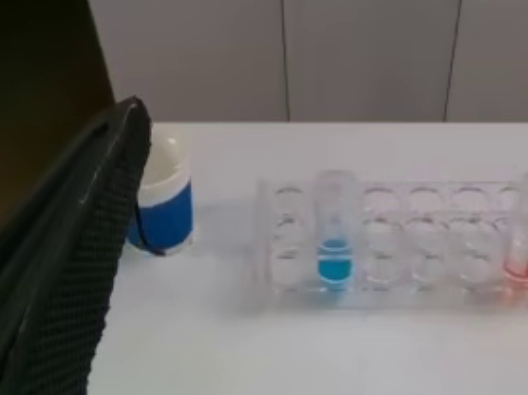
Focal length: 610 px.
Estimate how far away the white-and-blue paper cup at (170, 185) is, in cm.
52.7
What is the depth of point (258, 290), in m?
0.505
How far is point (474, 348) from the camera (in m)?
0.462
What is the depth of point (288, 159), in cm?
63.1
